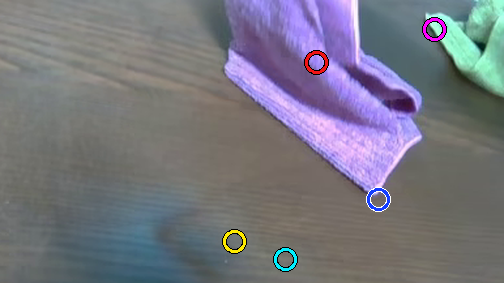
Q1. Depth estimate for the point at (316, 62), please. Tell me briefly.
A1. Depth: 0.319 m.

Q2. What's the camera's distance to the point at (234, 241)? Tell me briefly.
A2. I'd say 0.258 m.

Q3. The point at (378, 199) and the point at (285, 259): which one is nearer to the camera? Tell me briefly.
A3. Should be the point at (285, 259).

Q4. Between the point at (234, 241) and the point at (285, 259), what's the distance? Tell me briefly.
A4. Straight line: 0.034 m.

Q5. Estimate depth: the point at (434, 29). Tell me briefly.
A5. It's roughly 0.577 m from the lens.

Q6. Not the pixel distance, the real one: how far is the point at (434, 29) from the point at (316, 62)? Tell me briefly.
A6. Straight line: 0.332 m.

